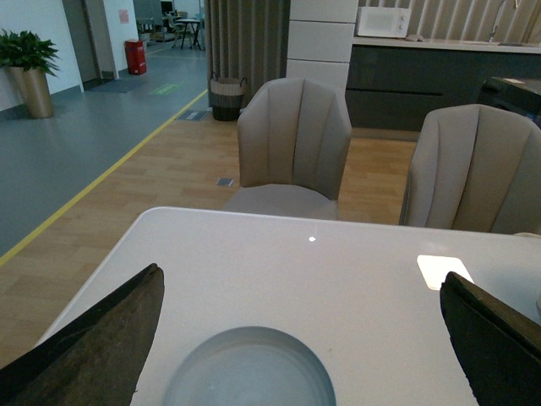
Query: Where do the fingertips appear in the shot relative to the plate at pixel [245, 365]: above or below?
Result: Above.
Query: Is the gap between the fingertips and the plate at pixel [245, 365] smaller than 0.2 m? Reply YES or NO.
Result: NO.
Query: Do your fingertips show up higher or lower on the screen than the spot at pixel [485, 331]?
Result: Higher.
